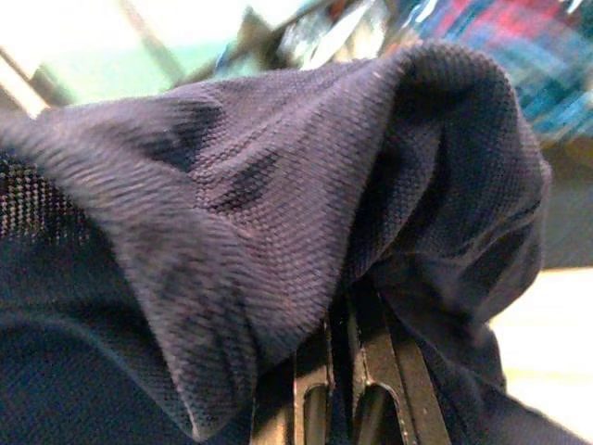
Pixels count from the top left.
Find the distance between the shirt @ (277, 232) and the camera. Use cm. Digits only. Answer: 6.5
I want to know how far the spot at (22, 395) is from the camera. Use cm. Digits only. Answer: 8.2
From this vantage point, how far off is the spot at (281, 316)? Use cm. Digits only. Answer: 6.3
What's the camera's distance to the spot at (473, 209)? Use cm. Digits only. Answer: 7.7
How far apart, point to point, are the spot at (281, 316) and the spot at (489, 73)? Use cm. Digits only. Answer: 5.3
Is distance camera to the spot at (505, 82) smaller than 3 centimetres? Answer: No.
